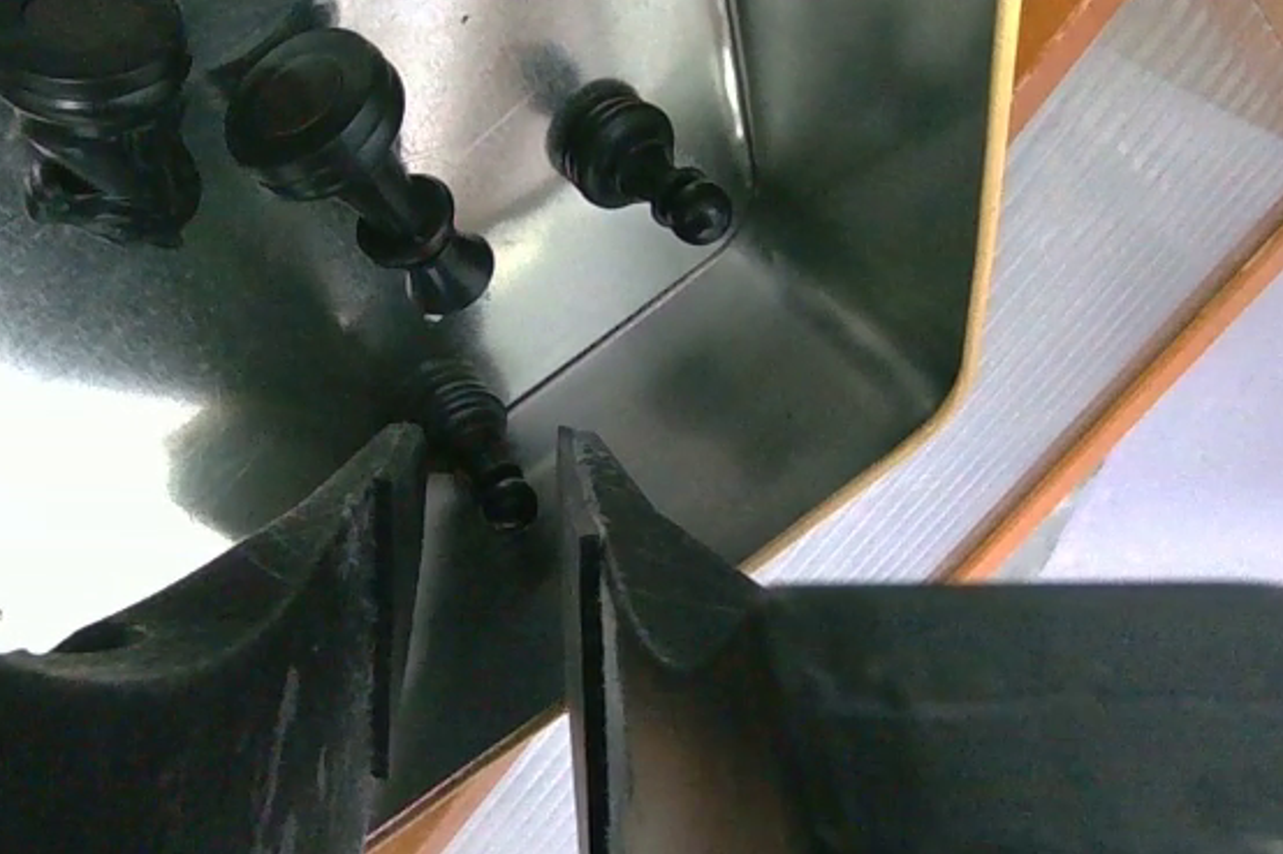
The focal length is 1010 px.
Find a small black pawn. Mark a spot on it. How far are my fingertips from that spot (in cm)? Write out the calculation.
Where the fingertips would meet: pixel (488, 438), depth ≈ 14.9 cm
Small black pawn: pixel (466, 422), depth ≈ 15.1 cm
Ahead = object depth - fingertip depth = 15.1 - 14.9 = 0.2 cm
Right of the fingertips ≈ -0.3 cm
Down from the fingertips ≈ -0.2 cm
Distance = √(ahead² + right² + down²) = √(0.2² + (-0.3)² + (-0.2)²) = 0.4 cm
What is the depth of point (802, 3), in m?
0.12
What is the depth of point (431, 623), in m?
0.14
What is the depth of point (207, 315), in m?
0.12
